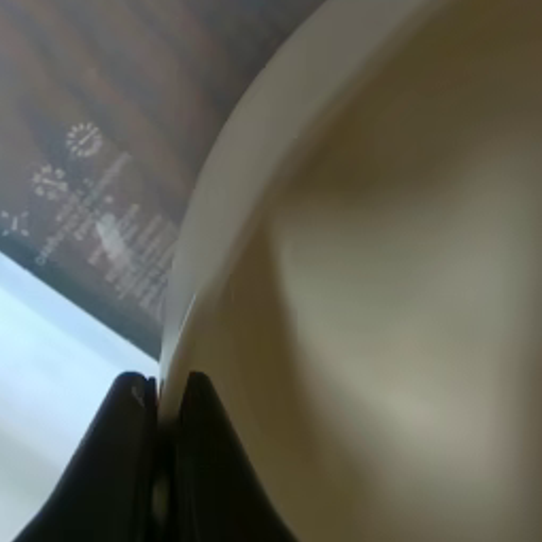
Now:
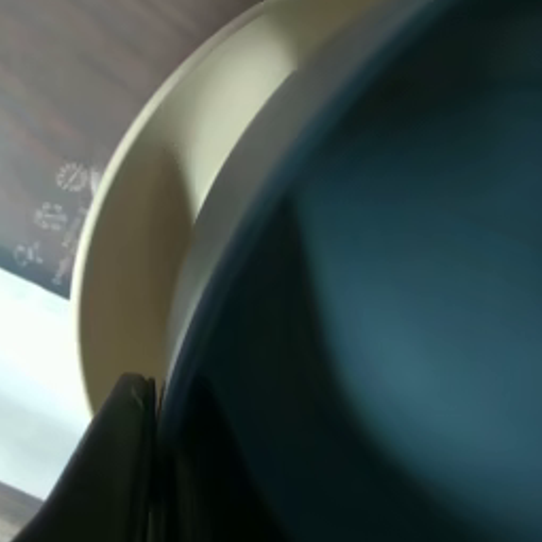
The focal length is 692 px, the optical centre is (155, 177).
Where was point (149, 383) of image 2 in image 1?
on the gripper
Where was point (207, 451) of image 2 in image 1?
on the gripper
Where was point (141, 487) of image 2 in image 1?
on the gripper
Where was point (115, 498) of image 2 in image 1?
on the gripper
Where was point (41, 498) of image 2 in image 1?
out of view
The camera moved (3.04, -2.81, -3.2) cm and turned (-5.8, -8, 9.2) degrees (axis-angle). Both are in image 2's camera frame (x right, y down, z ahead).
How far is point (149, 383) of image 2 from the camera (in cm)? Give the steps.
Same point in image 1: it moves with the camera, so can't triangulate
Estimated depth ~ 8.9 cm
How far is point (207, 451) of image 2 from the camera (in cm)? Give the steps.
Same point in image 1: it moves with the camera, so can't triangulate
Estimated depth ~ 6.9 cm
